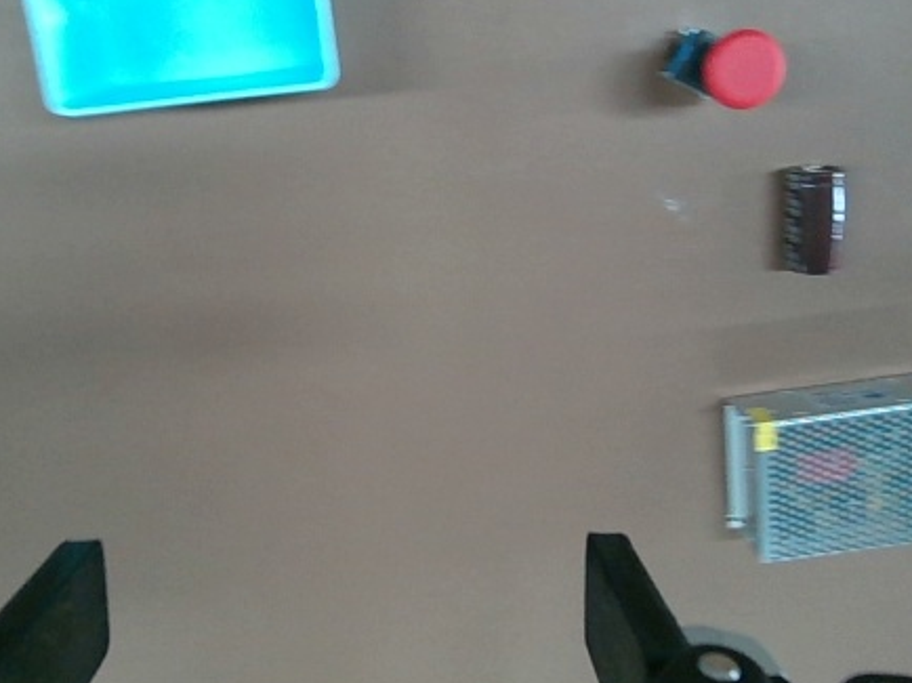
Teleop question: on the wrist feed, do I drive up or down to aim at the red button at (747, 61)?
up
Would the gripper still be short of the red button at (747, 61) after advancing 0.6 m in the direction it points? Answer yes or no.
no
